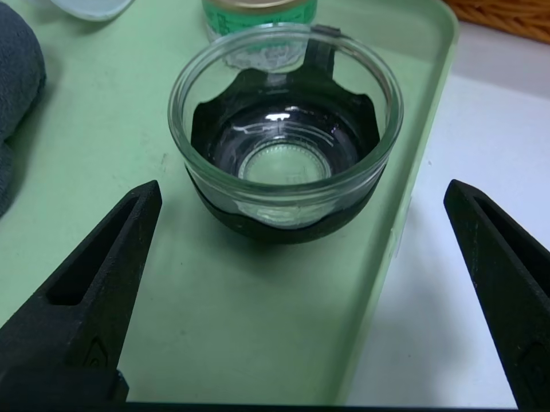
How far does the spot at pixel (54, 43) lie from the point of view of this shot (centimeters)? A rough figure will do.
23 cm.

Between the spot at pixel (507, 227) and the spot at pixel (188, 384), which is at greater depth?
The spot at pixel (188, 384).

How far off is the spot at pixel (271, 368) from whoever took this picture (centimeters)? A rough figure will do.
14 cm.

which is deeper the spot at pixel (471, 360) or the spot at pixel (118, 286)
The spot at pixel (471, 360).

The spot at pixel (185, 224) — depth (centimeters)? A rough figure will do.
17 cm.

